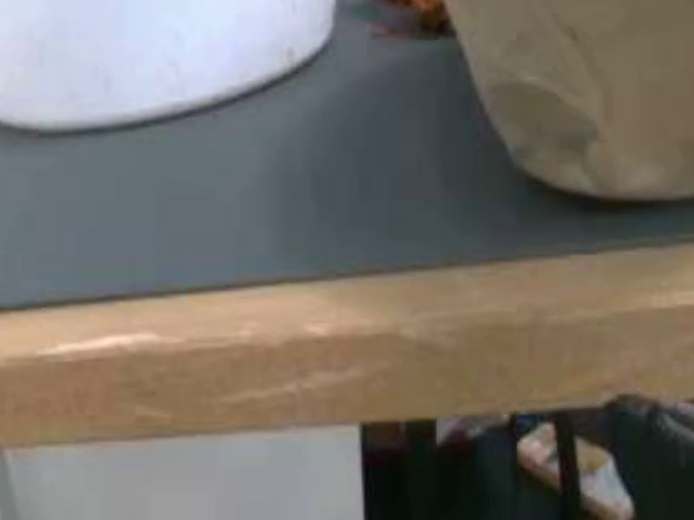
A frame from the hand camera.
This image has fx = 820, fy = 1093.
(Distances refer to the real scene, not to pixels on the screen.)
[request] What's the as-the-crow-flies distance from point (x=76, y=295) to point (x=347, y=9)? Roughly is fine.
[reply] About 28 cm, straight-line.
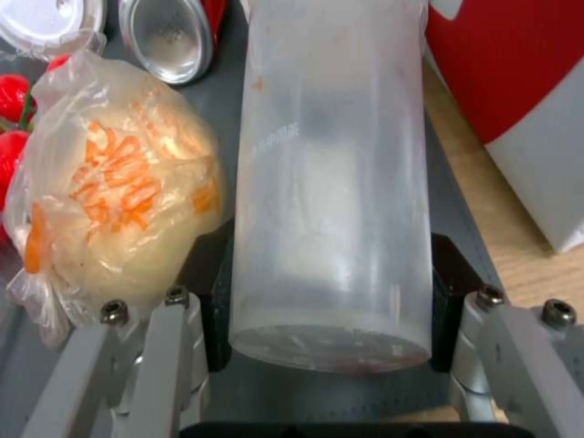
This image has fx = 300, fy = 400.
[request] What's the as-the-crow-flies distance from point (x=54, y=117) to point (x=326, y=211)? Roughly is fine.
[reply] About 12 cm, straight-line.
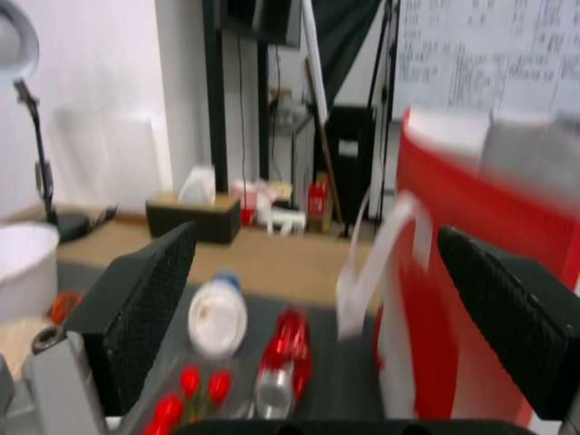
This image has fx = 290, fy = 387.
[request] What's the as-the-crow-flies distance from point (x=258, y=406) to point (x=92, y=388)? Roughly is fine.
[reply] About 36 cm, straight-line.
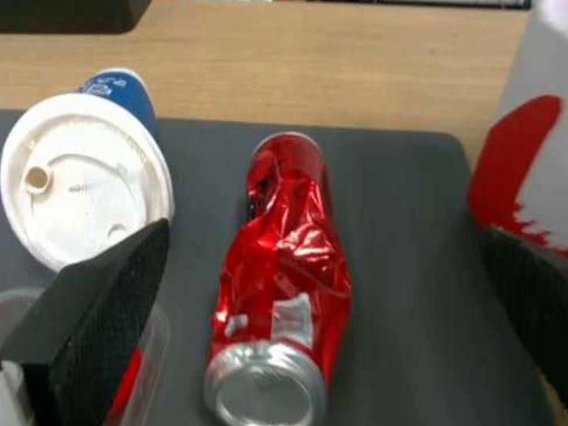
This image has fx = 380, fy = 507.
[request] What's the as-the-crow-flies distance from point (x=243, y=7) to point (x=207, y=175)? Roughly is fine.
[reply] About 29 cm, straight-line.
